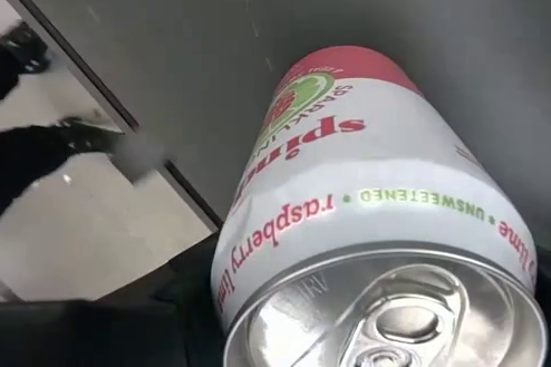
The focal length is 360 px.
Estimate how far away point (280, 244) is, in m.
0.061
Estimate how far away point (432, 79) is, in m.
0.191
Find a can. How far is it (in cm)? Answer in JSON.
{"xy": [374, 268], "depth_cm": 6.5}
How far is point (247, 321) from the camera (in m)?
0.063
